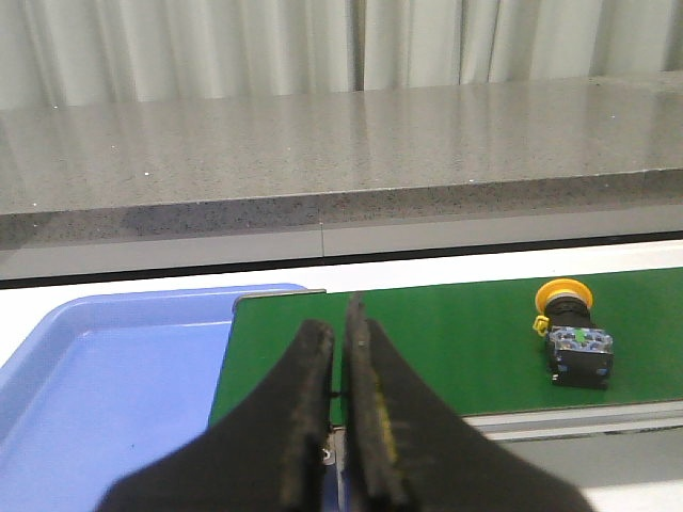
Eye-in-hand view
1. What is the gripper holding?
Nothing that can be seen
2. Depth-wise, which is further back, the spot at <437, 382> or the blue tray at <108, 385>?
The blue tray at <108, 385>.
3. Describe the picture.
Dark, blurry gripper fingers reach toward a blue tray and a green surface holding a black and yellow object, with a speckled countertop and pale panels behind.
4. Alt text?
A blue tray and a green surface with a black and yellow object on it, in front of a speckled grey countertop.
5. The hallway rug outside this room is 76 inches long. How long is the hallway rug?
76 inches
